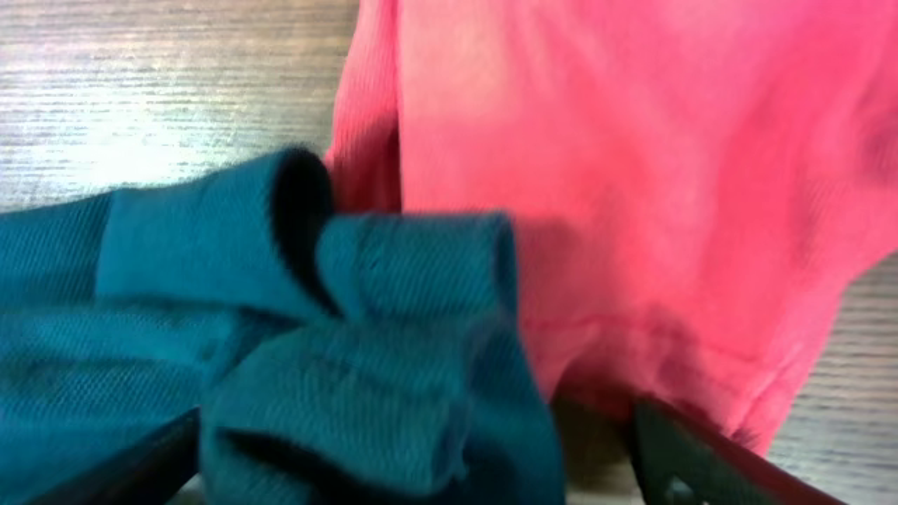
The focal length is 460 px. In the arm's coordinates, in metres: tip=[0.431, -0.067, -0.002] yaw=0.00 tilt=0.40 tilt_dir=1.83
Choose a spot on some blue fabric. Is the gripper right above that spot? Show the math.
Blue fabric: pixel (267, 309)
Where the gripper would land: (443, 418)
Error right in the image: about -0.031 m
Error up in the image: about 0.024 m
Image right, in the arm's axes = (cos(yaw), sin(yaw)) = (cos(0.00), sin(0.00)) = (1.000, 0.000)
Image up, in the arm's axes = (-sin(yaw), cos(yaw)) = (0.000, 1.000)
Move = error right * image right + error up * image up = -0.031 * (1.000, 0.000) + 0.024 * (0.000, 1.000) = (-0.031, 0.024) m
Target = tip + move = (0.431, -0.067) + (-0.031, 0.024) = (0.400, -0.043) m
Length of the move = sqrt((-0.031)^2 + 0.024^2) = 0.039 m
Lined up (within 0.02 m)? 0.039 >= 0.02, so no
